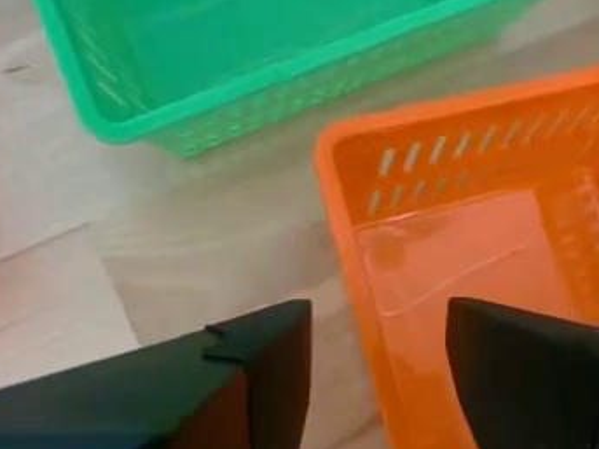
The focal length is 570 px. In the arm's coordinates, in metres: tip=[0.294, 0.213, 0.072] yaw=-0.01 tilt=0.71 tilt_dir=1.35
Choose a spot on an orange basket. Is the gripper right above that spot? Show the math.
Orange basket: pixel (582, 262)
Spot straight below the gripper: (364, 339)
Error right in the picture ≈ 0.086 m
Error up in the picture ≈ 0.034 m
Picture right, in the arm's axes = (cos(yaw), sin(yaw)) = (cos(-0.01), sin(-0.01)) = (1.000, -0.010)
Picture up, in the arm's axes = (-sin(yaw), cos(yaw)) = (0.010, 1.000)
Move = error right × picture right + error up × picture up = 0.086 × (1.000, -0.010) + 0.034 × (0.010, 1.000) = (0.086, 0.033) m
Target = tip + move = (0.294, 0.213) + (0.086, 0.033) = (0.380, 0.246) m
Length of the move = √(0.086² + 0.033²) = 0.092 m
Lined up (within 0.02 m)? 0.092 ≥ 0.02, so no
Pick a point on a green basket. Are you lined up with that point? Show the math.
Green basket: pixel (283, 18)
Spot straight below the gripper: (364, 339)
Error right in the picture ≈ -0.016 m
Error up in the picture ≈ 0.115 m
Picture right, in the arm's axes = (cos(yaw), sin(yaw)) = (cos(-0.01), sin(-0.01)) = (1.000, -0.010)
Picture up, in the arm's axes = (-sin(yaw), cos(yaw)) = (0.010, 1.000)
Move = error right × picture right + error up × picture up = -0.016 × (1.000, -0.010) + 0.115 × (0.010, 1.000) = (-0.015, 0.115) m
Target = tip + move = (0.294, 0.213) + (-0.015, 0.115) = (0.279, 0.328) m
Length of the move = √((-0.015)² + 0.115²) = 0.116 m
Lined up (within 0.02 m)? 0.116 ≥ 0.02, so no
